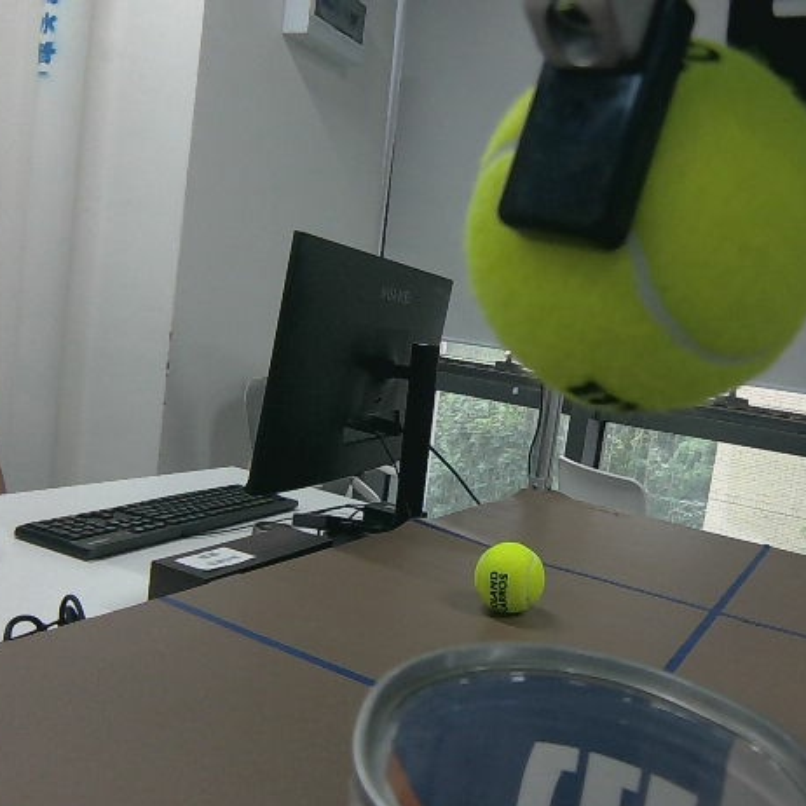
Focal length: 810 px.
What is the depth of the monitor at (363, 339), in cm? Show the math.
Physical span ≈ 31.6 cm
Edges: (338, 479), (379, 256)
Apparent span = √((379 − 338)² + (479 − 256)²) = 227 px
Depth = focal length × physical span / apparent span = 810 × 31.6 / 227 = 112.8 cm
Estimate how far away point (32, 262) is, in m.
2.218
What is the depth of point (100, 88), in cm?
217.4
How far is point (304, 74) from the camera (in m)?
2.440
